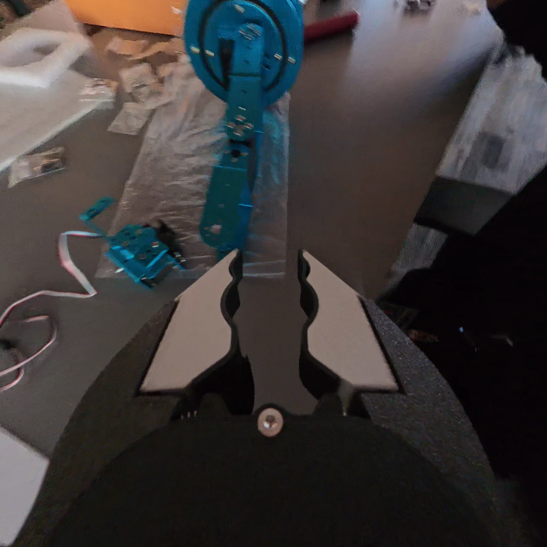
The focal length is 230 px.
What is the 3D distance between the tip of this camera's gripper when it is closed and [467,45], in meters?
0.456

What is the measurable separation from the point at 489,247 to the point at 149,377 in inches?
9.10

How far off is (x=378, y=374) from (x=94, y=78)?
0.506 metres

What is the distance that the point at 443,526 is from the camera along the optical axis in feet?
0.126

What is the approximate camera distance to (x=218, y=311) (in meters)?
0.087

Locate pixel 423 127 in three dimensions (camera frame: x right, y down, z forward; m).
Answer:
(0.177, -0.173, 0.271)

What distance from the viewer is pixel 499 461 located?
17.4 cm

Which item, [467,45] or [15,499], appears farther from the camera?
[467,45]

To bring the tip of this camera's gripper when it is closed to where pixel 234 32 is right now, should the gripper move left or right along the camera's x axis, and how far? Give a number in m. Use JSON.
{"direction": "left", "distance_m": 0.036}

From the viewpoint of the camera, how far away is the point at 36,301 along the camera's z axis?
0.676 ft

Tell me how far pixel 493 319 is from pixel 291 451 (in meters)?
0.237

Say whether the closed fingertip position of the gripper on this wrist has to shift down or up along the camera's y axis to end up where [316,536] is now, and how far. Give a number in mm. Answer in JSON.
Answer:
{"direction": "down", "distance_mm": 57}

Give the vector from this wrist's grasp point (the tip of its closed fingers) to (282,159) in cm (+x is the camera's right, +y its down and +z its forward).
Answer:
(1.0, -11.5, 10.7)

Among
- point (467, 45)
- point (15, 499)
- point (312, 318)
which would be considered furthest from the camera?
point (467, 45)

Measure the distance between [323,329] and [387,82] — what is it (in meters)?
0.380

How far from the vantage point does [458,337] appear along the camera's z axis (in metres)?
0.215

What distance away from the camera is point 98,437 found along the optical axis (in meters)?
0.052

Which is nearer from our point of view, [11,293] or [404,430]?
[404,430]

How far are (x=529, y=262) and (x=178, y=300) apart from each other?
20.2cm

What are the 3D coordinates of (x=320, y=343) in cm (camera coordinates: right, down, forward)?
(1.6, 2.3, 7.5)

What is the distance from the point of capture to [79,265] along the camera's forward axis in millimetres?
218

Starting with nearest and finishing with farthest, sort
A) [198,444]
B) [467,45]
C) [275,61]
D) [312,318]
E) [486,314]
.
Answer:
[198,444]
[312,318]
[486,314]
[275,61]
[467,45]

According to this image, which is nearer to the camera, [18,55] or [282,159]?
[282,159]

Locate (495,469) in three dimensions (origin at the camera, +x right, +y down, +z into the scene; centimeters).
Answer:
(17.0, 14.9, 17.5)

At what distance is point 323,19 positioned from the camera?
374mm

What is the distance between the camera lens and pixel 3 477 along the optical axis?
0.157 metres

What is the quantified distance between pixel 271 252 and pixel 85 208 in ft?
0.677
